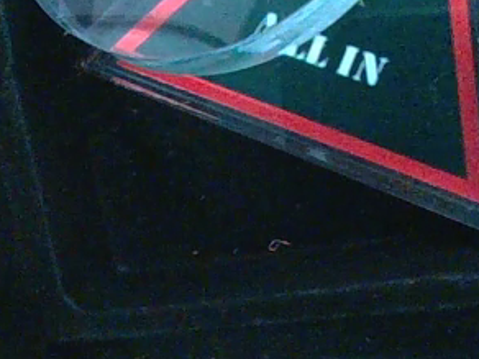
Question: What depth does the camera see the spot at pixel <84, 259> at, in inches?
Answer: 4.1 in

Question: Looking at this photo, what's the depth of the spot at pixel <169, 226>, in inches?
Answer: 4.3 in

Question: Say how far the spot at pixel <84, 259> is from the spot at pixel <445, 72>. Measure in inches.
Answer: 2.4 in

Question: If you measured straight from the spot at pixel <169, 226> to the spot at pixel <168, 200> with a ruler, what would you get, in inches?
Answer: 0.2 in

